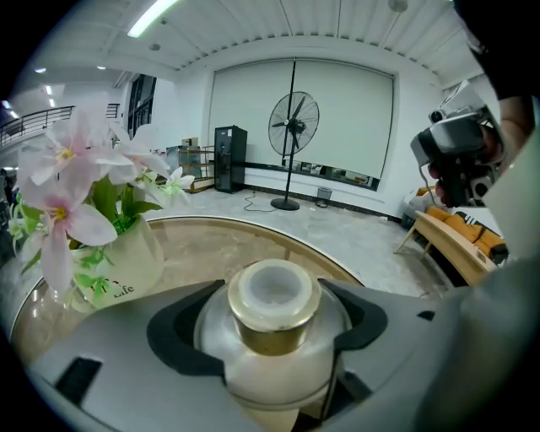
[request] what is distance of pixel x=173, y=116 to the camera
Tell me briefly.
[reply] About 229 centimeters from the camera.
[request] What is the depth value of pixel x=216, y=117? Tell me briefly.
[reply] It's roughly 223 centimeters from the lens.
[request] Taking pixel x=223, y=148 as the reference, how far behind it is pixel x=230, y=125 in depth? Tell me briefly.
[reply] Looks like 40 centimeters.
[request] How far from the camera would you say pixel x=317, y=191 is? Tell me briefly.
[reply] It's 200 centimeters away.
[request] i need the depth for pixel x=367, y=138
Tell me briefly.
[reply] It's roughly 164 centimeters from the lens.
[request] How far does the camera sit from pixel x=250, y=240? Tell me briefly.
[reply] Roughly 27 centimeters.
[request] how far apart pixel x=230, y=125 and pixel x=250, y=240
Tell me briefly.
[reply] Approximately 286 centimeters.
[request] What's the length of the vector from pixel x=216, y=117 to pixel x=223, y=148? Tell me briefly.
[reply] It comes to 121 centimeters.
